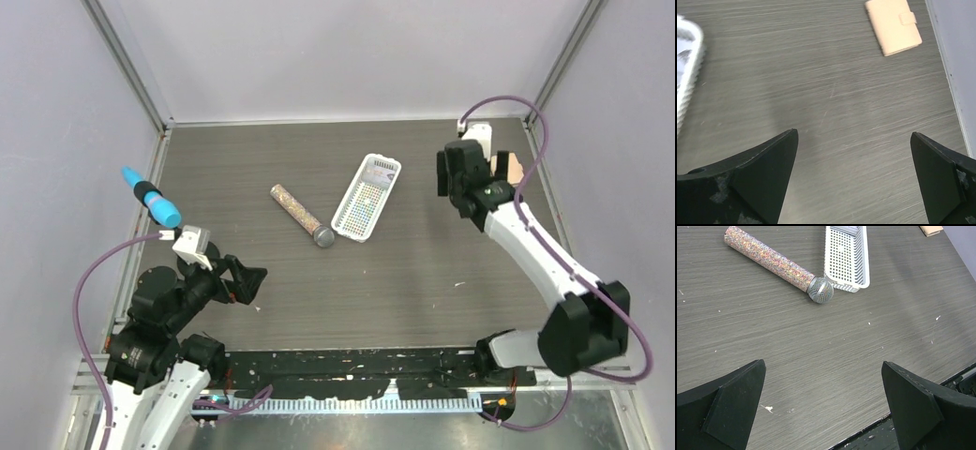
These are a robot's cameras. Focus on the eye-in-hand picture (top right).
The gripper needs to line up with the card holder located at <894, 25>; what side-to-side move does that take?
Right: 0.072 meters.
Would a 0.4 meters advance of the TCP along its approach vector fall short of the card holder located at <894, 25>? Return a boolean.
False
